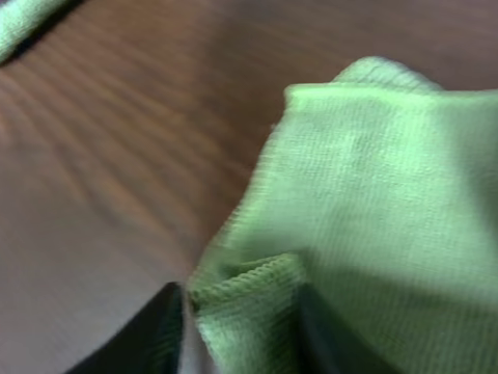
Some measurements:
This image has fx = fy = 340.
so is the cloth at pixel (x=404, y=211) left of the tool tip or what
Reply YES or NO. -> NO
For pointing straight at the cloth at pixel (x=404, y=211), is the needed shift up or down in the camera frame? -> Up
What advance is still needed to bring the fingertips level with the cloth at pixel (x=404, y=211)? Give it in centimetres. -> 2.1 cm
